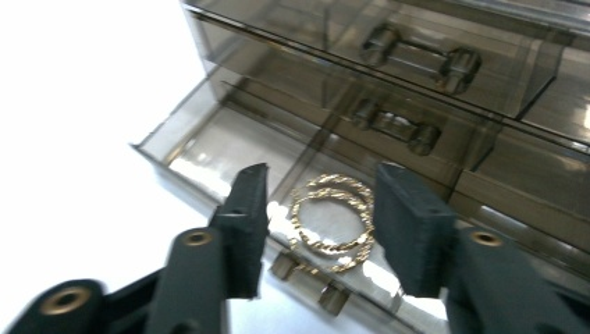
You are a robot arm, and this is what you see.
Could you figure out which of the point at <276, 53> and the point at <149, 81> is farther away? point at <149, 81>
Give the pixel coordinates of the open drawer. <209, 149>
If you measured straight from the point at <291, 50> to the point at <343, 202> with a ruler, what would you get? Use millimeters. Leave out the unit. 82
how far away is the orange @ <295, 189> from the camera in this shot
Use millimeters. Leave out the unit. Not found.
